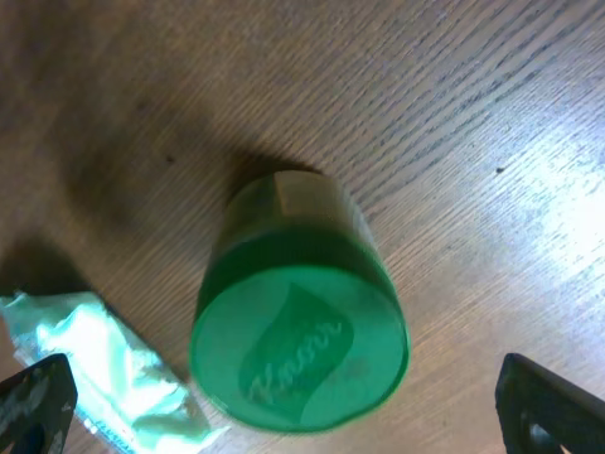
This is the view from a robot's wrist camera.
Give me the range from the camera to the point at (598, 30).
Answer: Approximately 166 millimetres
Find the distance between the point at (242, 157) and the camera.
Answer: Approximately 181 millimetres
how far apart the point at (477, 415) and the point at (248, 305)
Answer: Approximately 216 millimetres
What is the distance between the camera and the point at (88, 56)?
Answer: Approximately 160 millimetres
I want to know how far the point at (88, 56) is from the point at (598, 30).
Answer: Approximately 204 millimetres
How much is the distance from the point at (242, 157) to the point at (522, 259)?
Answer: Approximately 150 millimetres
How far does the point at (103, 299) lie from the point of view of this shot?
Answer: Approximately 209 millimetres
